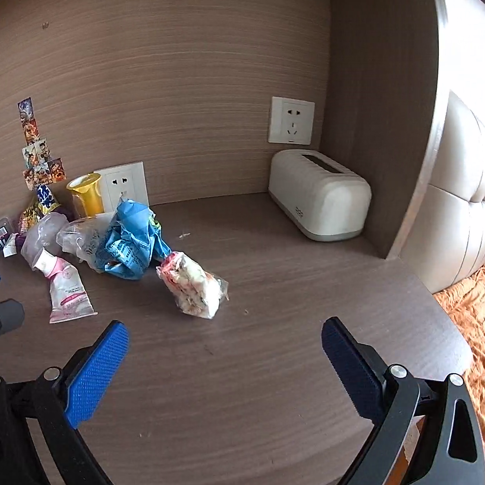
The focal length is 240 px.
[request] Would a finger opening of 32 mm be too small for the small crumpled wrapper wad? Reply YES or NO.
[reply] YES
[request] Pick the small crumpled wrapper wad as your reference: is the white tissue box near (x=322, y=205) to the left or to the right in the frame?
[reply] right
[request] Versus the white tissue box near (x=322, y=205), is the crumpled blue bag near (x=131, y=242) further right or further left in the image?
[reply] left
